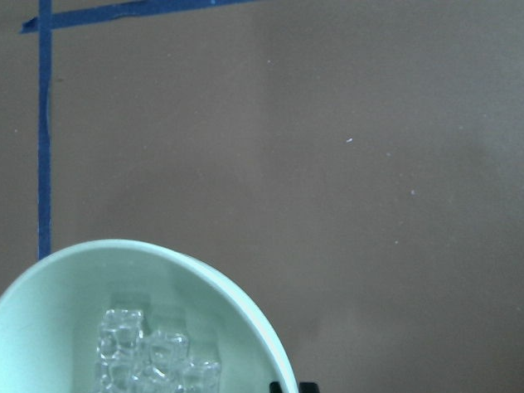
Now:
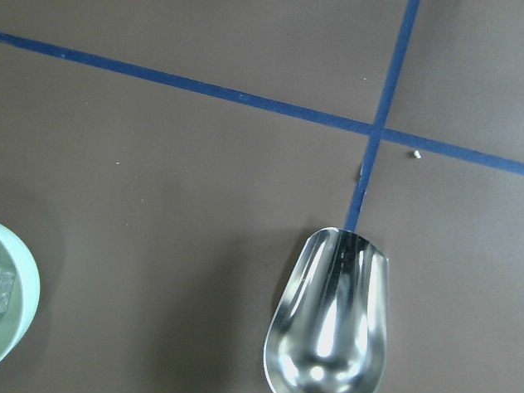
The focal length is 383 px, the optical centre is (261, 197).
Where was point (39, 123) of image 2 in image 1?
[203, 118]
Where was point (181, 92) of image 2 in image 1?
out of view
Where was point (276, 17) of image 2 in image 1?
out of view
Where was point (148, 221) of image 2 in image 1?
[435, 226]
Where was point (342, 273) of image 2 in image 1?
out of view
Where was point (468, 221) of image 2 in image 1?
out of view
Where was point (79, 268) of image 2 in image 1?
[329, 337]
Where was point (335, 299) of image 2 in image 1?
out of view
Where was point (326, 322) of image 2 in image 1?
out of view
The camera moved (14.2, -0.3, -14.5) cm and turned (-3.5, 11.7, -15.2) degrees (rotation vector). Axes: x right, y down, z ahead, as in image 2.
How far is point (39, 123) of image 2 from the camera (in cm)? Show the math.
Match in image 1: (203, 118)
Lens distortion: small
Without the rotation = (203, 118) rotated by (3.5, -11.7, 15.2) degrees = (147, 65)
Parallax in x = 147 - 39 = 108 px
Pixels from centre = 147 - 261 = -114 px
Depth = (focal length × move right - pixels from centre × move ahead) / parallax = (383 × 14.2 - (-114) × (-14.5)) / 108 = (5438.6 - 1653) / 108 = 3785.6 / 108 = 35.1 cm
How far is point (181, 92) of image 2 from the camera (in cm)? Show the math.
Match in image 1: out of view, so can't triangulate
Depth by eye ≈ 34.1 cm
